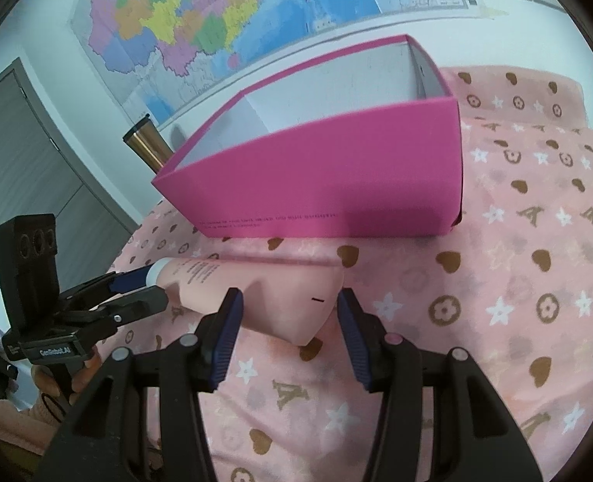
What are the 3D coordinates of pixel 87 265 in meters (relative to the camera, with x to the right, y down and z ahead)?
(-1.222, 0.153, 0.995)

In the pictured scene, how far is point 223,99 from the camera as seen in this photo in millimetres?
423

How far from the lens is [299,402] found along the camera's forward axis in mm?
125

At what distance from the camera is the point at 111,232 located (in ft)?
3.698

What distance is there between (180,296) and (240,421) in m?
0.101

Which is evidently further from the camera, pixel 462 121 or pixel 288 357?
pixel 462 121

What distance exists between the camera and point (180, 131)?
0.551 m

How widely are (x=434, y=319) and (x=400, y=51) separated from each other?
0.313 meters

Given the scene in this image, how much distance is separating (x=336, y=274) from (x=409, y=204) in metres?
0.067

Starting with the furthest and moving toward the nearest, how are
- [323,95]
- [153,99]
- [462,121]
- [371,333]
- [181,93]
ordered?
[153,99] > [181,93] > [323,95] > [462,121] > [371,333]

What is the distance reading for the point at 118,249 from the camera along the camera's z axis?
1.172 metres

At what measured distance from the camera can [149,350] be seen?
209 mm

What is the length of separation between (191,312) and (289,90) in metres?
0.343

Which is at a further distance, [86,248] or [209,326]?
[86,248]

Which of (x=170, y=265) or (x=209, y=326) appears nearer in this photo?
(x=209, y=326)

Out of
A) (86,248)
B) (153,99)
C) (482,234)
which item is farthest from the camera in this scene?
(86,248)

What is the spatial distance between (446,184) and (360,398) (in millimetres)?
134

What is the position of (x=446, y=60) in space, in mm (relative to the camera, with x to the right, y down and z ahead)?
(215, -251, 211)

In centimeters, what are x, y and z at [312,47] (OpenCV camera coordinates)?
(2.9, -30.0, 28.1)

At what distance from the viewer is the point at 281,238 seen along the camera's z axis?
9.18 inches

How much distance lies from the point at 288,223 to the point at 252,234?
60mm

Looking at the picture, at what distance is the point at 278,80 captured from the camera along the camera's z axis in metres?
0.312

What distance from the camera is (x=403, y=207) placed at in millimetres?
148
